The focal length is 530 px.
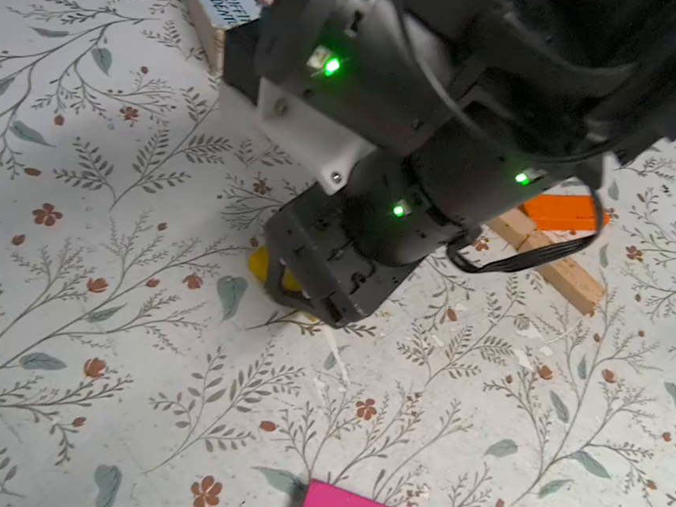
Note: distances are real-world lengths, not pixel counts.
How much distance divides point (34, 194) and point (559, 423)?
14.95 inches

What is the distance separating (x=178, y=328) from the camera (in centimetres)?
33.6

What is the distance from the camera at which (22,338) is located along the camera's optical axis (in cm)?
31.3

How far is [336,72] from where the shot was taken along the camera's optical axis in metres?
0.172

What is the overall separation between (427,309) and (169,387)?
18.2 centimetres

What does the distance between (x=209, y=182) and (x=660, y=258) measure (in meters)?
0.407

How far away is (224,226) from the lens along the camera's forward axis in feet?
1.280

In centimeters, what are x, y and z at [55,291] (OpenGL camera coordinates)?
(-16.6, -2.3, -33.4)

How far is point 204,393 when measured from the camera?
31.5 centimetres

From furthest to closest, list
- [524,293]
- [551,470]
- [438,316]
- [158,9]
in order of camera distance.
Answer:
[158,9] → [524,293] → [438,316] → [551,470]

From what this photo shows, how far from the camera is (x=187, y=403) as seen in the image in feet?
1.016

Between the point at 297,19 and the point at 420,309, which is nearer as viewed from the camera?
the point at 297,19

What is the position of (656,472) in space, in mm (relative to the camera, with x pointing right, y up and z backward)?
(224, -145, -346)

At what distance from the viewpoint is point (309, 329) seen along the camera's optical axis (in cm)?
35.4

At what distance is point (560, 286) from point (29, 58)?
1.457 ft

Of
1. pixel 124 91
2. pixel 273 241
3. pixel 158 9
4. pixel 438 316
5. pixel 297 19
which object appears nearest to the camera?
pixel 297 19

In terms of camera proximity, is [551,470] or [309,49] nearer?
[309,49]

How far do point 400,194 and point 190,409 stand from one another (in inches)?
6.80

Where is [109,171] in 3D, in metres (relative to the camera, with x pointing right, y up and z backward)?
(-0.157, 0.051, -0.395)

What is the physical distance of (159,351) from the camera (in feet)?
1.064

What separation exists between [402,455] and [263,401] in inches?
3.54

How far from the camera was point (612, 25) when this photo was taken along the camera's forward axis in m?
0.152

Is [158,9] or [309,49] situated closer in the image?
[309,49]
